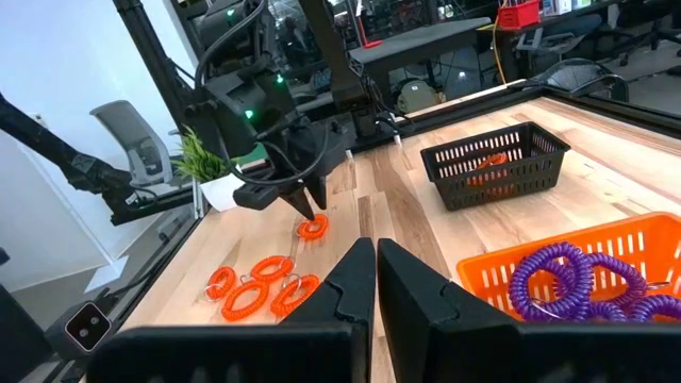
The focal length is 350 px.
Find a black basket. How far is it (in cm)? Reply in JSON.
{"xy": [469, 186], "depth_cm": 41.1}
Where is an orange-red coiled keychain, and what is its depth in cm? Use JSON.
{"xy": [223, 278], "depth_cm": 45.9}
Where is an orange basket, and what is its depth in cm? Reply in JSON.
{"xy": [640, 238], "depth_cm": 24.7}
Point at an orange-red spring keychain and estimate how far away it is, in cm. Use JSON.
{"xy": [313, 228], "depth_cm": 51.1}
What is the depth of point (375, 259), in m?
0.09
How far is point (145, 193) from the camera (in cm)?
87.3
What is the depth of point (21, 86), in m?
2.54
